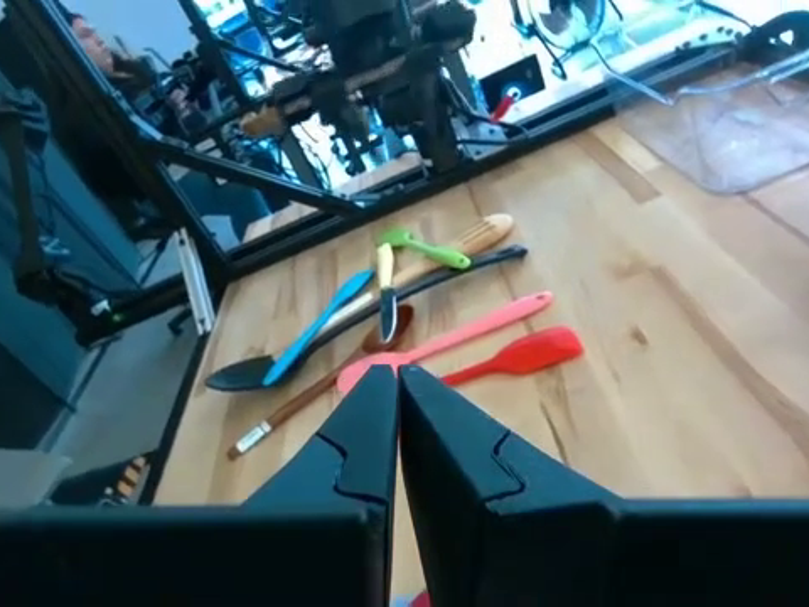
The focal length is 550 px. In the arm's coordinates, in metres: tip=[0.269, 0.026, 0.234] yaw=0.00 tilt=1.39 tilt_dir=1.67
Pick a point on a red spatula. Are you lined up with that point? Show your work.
Red spatula: pixel (545, 348)
Where the gripper would land if lowered vertically: below the picture
Gap right in the picture: about 0.034 m
Gap up in the picture: about 0.264 m
Picture right, in the arm's axes = (cos(yaw), sin(yaw)) = (cos(0.00), sin(0.00)) = (1.000, 0.000)
Picture up, in the arm's axes = (-sin(yaw), cos(yaw)) = (0.000, 1.000)
Move = gap right * picture right + gap up * picture up = 0.034 * (1.000, 0.000) + 0.264 * (0.000, 1.000) = (0.034, 0.264) m
Goal = tip + move = (0.269, 0.026) + (0.034, 0.264) = (0.303, 0.290) m
Length of the move = sqrt(0.034^2 + 0.264^2) = 0.266 m
Lined up (within 0.02 m)? 0.266 >= 0.02, so no
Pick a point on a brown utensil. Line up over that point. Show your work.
Brown utensil: pixel (373, 346)
Where the gripper would land if lowered vertically: below the picture
Gap right in the picture: about -0.110 m
Gap up in the picture: about 0.343 m
Picture right, in the arm's axes = (cos(yaw), sin(yaw)) = (cos(0.00), sin(0.00)) = (1.000, 0.000)
Picture up, in the arm's axes = (-sin(yaw), cos(yaw)) = (0.000, 1.000)
Move = gap right * picture right + gap up * picture up = -0.110 * (1.000, 0.000) + 0.343 * (0.000, 1.000) = (-0.110, 0.343) m
Goal = tip + move = (0.269, 0.026) + (-0.110, 0.343) = (0.159, 0.369) m
Length of the move = sqrt((-0.110)^2 + 0.343^2) = 0.360 m
Lined up to begin with (within 0.02 m)? 0.360 >= 0.02, so no
